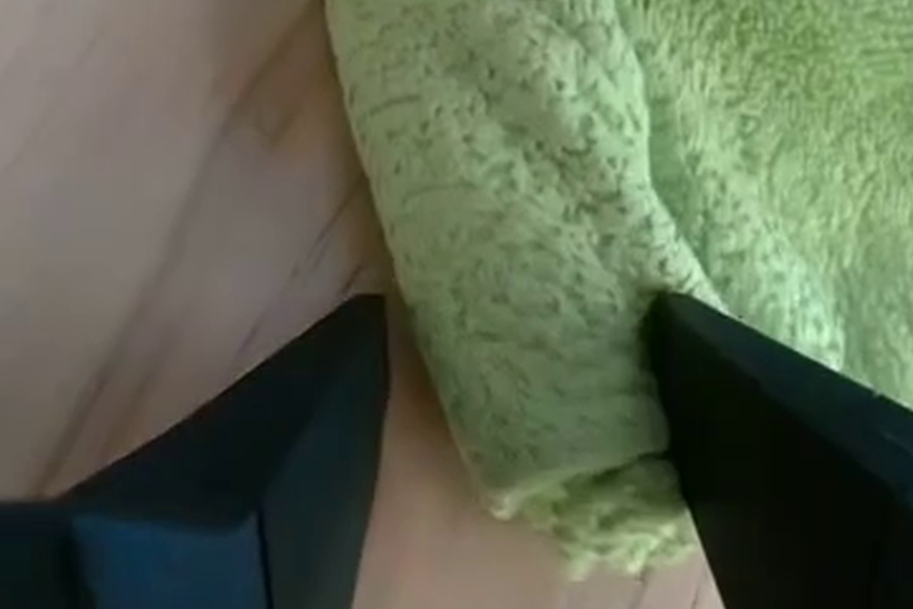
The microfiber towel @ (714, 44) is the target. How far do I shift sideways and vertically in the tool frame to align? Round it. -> Right by 0.03 m / up by 0.03 m
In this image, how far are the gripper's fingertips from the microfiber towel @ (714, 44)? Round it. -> About 0.06 m
